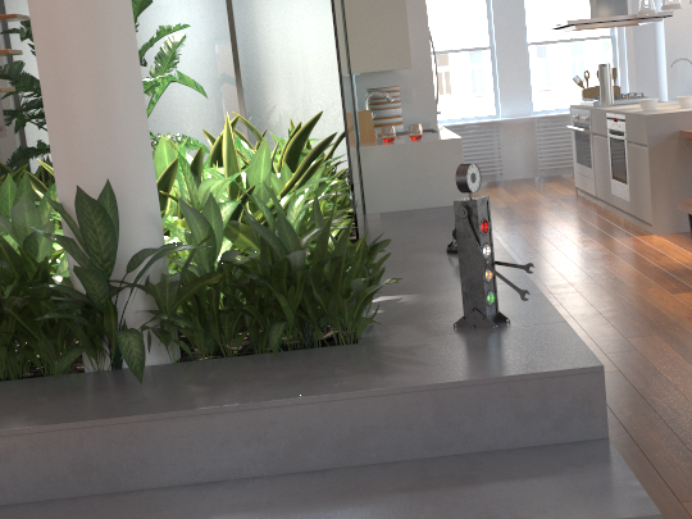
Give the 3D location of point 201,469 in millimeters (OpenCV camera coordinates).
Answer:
(-409, 601, 3281)

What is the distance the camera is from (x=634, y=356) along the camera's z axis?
184 inches

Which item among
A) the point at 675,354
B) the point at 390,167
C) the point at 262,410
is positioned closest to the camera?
the point at 262,410

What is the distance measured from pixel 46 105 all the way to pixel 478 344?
1.61m

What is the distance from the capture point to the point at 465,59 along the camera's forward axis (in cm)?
1247

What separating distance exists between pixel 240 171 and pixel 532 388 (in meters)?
1.98

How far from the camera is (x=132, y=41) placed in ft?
12.6

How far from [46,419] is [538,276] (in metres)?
3.92

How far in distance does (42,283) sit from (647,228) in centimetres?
513

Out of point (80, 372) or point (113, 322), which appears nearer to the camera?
point (113, 322)

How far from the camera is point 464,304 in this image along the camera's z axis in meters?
3.89

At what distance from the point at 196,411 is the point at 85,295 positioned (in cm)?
78

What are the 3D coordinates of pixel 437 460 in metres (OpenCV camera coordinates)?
(0.26, 0.58, 3.23)

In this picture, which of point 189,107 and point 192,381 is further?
point 189,107

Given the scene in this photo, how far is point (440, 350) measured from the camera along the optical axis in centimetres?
361

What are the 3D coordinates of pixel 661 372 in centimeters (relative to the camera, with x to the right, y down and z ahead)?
(125, 45, 439)

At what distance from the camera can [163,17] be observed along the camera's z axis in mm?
7993

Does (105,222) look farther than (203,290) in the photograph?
No

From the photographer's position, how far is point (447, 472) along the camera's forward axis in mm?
3129

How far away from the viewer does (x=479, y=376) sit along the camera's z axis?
3257mm

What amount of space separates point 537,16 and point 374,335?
920 centimetres

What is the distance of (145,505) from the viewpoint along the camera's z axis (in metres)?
3.16

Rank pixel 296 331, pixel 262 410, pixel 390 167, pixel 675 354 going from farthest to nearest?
pixel 390 167 → pixel 675 354 → pixel 296 331 → pixel 262 410
